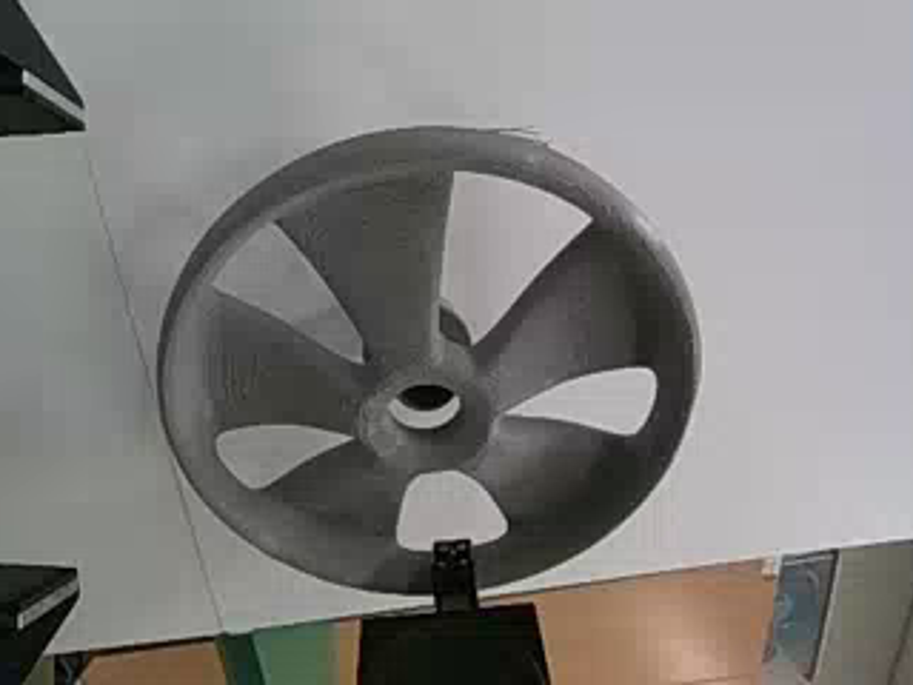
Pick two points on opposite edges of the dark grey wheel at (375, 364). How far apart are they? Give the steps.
Real span ≈ 26.7 cm
Edges: (159, 390), (695, 328)
Span in pixels = √((695 − 159)² + (390 − 328)²) = 540 px
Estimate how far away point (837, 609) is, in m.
2.001
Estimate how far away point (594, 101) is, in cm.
40.1
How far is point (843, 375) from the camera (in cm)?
49.7
